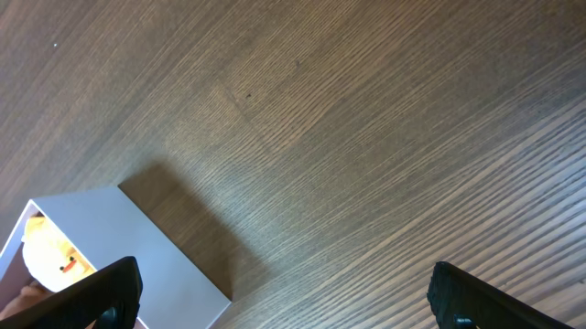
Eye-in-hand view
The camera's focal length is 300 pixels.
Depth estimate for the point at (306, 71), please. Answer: 27.6 centimetres.
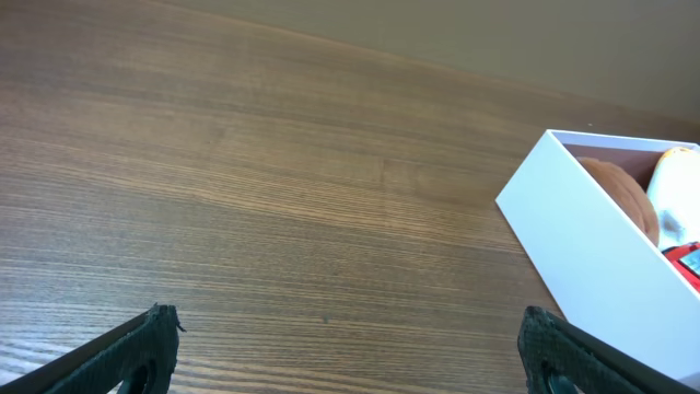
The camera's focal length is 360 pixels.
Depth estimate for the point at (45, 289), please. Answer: 21.3 centimetres.
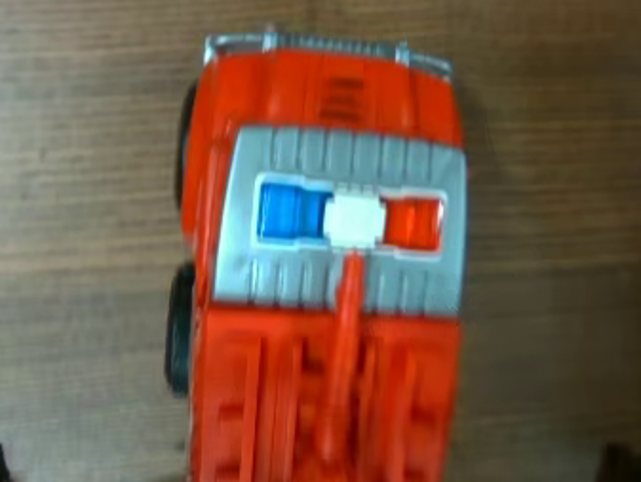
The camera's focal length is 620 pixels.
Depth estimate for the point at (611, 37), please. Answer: 16.8 centimetres.
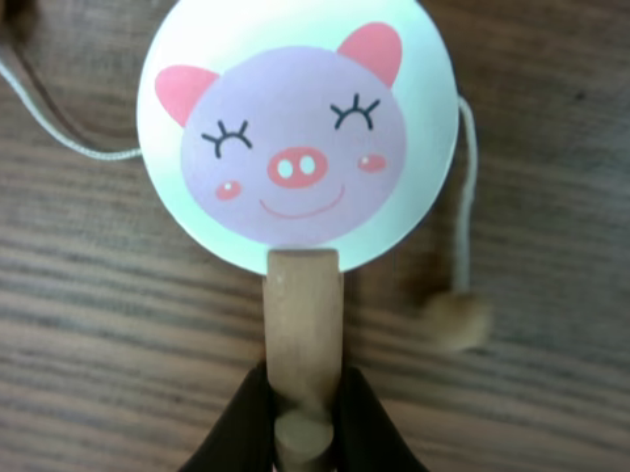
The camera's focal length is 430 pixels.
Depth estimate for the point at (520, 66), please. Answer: 7.3 centimetres.
